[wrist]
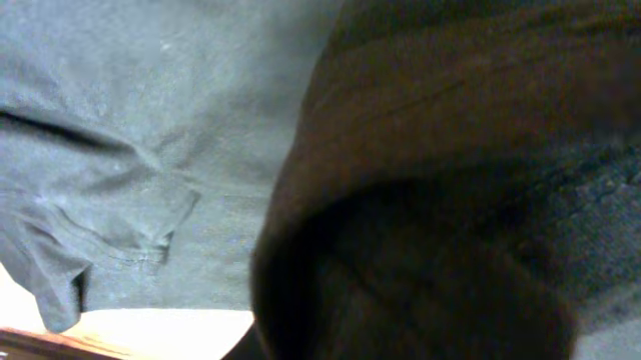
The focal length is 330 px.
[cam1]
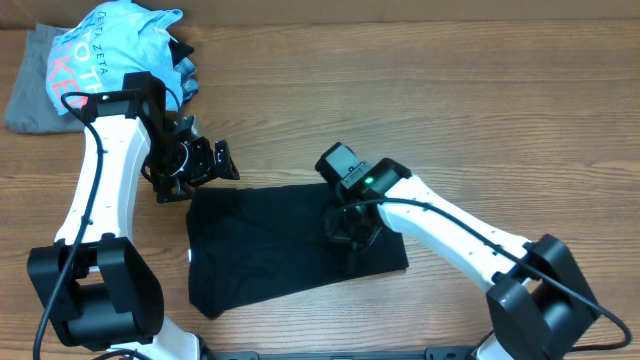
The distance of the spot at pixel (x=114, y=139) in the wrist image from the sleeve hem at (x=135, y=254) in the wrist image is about 3.4 inches.
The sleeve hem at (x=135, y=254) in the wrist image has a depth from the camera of 8.6 inches.
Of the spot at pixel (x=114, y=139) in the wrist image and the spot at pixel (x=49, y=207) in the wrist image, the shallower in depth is the spot at pixel (x=114, y=139) in the wrist image.
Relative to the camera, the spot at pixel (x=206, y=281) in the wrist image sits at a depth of 8.4 inches.
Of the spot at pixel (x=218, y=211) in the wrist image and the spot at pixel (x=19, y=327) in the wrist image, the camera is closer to the spot at pixel (x=218, y=211) in the wrist image.
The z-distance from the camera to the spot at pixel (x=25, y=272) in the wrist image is 10.5 inches.
